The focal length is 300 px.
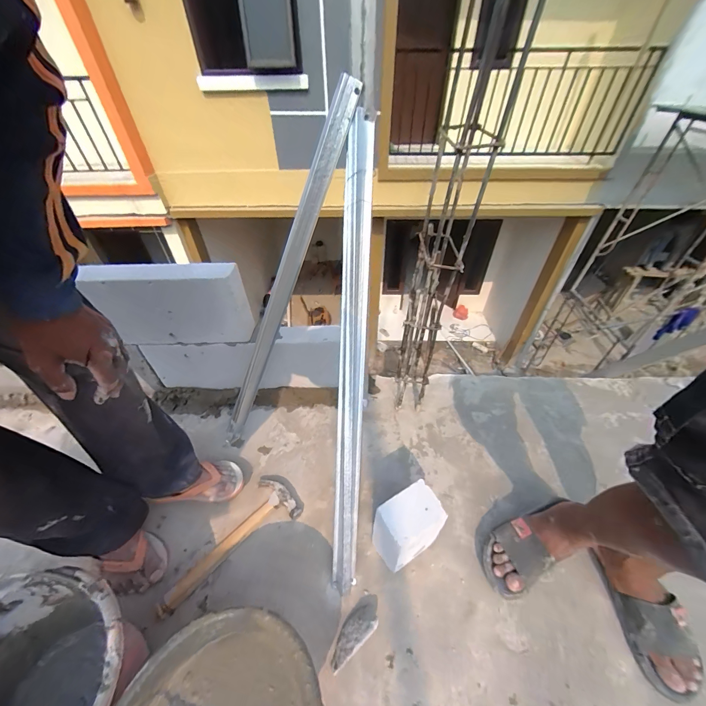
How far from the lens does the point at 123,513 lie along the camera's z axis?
2.172 ft

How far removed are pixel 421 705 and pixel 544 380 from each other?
3.017 feet

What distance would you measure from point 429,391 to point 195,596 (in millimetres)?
768

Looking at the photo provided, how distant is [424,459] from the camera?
82.5cm

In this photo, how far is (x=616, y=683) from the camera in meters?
0.523

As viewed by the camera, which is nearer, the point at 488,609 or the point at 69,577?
the point at 69,577

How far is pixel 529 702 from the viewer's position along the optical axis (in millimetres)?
508

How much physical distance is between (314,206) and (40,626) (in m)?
0.871

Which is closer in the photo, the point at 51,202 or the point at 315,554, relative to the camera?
the point at 51,202

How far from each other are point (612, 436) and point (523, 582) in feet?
1.883

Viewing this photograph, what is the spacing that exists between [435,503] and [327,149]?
0.633 meters

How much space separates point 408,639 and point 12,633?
665 mm

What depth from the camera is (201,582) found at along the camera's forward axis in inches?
24.65

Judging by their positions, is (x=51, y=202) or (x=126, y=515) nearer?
(x=51, y=202)

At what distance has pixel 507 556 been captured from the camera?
60.9cm

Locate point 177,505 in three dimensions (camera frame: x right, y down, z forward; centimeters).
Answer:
(-43.3, 37.5, 75.0)

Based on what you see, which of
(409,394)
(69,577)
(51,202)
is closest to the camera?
(51,202)

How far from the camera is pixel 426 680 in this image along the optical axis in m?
0.528

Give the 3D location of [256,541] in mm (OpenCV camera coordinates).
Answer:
(-220, 428, 692)

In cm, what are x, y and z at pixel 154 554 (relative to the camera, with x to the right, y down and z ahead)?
(-43.6, 44.1, 66.7)

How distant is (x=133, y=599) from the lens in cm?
61.6

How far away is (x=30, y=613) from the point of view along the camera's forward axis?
504 mm

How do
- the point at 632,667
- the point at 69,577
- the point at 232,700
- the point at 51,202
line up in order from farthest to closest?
the point at 632,667, the point at 69,577, the point at 232,700, the point at 51,202
